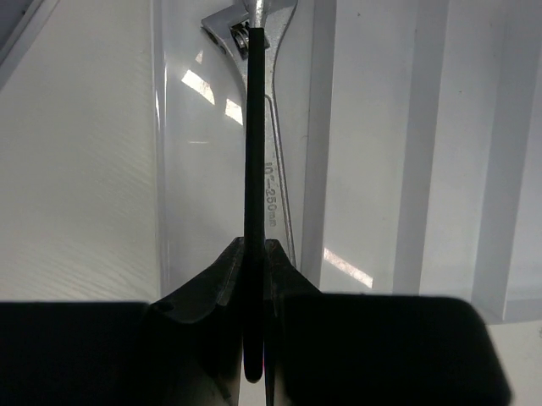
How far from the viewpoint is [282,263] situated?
110 millimetres

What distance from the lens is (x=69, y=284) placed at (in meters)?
0.21

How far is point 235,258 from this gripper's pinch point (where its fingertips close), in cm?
3.4

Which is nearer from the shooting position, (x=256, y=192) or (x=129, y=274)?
(x=256, y=192)

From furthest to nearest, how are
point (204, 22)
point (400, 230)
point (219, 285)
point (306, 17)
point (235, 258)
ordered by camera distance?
1. point (400, 230)
2. point (306, 17)
3. point (204, 22)
4. point (235, 258)
5. point (219, 285)

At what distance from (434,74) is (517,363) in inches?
10.88

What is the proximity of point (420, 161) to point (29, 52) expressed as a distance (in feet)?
0.88

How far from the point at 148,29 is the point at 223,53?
0.156 ft

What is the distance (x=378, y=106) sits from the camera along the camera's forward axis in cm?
23.8

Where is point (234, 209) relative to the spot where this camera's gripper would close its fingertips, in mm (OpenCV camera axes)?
(-17, -16, 76)

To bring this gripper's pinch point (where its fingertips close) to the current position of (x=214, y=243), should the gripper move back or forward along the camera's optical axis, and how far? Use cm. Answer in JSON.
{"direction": "forward", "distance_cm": 7.7}

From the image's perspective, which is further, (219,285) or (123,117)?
(123,117)

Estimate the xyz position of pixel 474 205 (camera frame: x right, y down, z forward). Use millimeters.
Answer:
(168, -2, 266)

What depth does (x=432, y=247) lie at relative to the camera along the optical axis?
26.3cm

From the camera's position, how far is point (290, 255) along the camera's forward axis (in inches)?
9.32

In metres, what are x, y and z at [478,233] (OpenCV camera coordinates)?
(0.174, 0.020, 0.270)

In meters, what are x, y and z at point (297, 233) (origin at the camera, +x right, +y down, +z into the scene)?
(0.022, 0.018, 0.237)

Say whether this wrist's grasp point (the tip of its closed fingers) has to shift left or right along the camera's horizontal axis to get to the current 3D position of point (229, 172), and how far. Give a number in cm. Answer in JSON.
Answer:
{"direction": "left", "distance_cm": 2.0}

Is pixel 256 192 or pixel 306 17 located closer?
pixel 256 192

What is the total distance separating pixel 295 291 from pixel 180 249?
150 mm

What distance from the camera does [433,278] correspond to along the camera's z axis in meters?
0.27

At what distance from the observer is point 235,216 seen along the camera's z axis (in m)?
0.23

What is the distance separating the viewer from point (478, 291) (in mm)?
279

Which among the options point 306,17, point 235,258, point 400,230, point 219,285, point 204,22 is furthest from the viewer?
point 400,230

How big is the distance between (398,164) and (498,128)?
9.3 centimetres

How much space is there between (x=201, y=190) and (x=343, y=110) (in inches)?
4.46

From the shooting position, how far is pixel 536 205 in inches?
11.02
